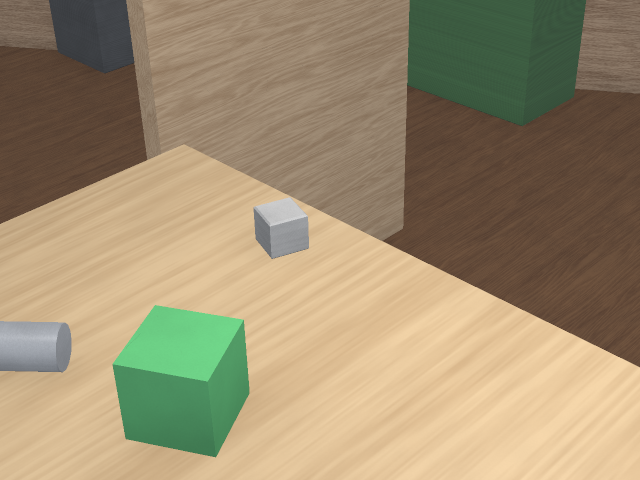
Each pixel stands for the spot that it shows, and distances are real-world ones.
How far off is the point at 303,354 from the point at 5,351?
160 millimetres

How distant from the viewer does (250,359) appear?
544mm

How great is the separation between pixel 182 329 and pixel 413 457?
0.130m

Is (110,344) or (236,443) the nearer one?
(236,443)

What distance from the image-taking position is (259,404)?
1.682 ft

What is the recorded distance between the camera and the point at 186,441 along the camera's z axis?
481mm

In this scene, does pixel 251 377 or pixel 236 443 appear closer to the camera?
pixel 236 443

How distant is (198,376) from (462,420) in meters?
0.138

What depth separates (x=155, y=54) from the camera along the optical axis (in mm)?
1450

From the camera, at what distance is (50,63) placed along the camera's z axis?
2.928 metres

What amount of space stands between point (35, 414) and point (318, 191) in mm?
1356

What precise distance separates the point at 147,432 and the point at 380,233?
157.9cm

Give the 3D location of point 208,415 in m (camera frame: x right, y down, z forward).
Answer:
(-0.053, 0.083, 0.467)

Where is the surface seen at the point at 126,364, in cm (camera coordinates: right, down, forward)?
(-9.2, 5.9, 46.7)

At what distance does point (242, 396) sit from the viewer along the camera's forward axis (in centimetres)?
50.9

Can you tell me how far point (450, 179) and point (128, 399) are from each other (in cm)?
186.2

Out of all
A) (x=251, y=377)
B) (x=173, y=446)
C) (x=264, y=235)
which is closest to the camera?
(x=173, y=446)

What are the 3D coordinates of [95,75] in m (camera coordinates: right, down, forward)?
(-0.649, -0.475, 2.844)

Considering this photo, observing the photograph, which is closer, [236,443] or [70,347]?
[236,443]

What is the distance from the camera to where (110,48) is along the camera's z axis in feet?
9.288

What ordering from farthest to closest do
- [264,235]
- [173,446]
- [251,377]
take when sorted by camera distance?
[264,235] > [251,377] > [173,446]

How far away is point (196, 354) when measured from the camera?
1.548 feet

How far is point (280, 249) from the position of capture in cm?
62.5
